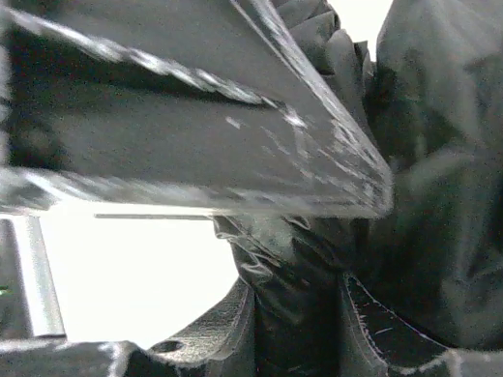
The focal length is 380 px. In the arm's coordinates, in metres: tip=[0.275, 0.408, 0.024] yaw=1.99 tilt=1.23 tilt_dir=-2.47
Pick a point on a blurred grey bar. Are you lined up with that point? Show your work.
Blurred grey bar: at (184, 115)
Where the gripper would land if it went straight down: (301, 276)
Gap right in the image ~ 0.021 m, after correcting for the viewing angle (in raw pixels, the point is left of the landing spot)
Gap up in the image ~ 0.026 m
Image right, in the arm's axes = (cos(yaw), sin(yaw)) = (cos(1.99), sin(1.99)) = (-0.407, 0.913)
Image up, in the arm's axes = (-sin(yaw), cos(yaw)) = (-0.913, -0.407)
Move = gap right * image right + gap up * image up = 0.021 * (-0.407, 0.913) + 0.026 * (-0.913, -0.407) = (-0.032, 0.009) m
New position = tip + move = (0.275, 0.408) + (-0.032, 0.009) = (0.243, 0.417) m
Distance to move = sqrt((-0.032)**2 + 0.009**2) = 0.033 m
Lined up (within 0.02 m)? 0.033 >= 0.02, so no
